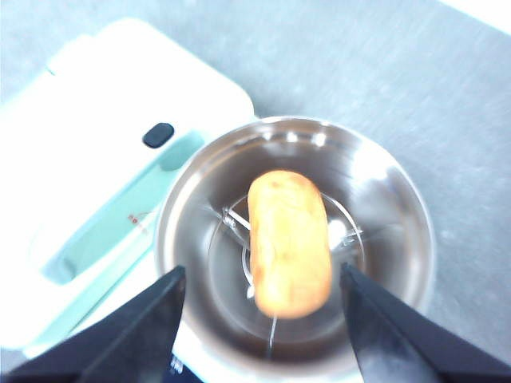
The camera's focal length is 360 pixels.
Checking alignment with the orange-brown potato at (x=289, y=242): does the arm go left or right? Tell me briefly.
I'm going with right.
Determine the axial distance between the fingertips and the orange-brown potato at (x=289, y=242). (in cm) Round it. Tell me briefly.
Estimated 8 cm.
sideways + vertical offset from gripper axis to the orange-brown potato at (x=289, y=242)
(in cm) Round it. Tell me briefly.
Shift 1 cm right and 3 cm down.
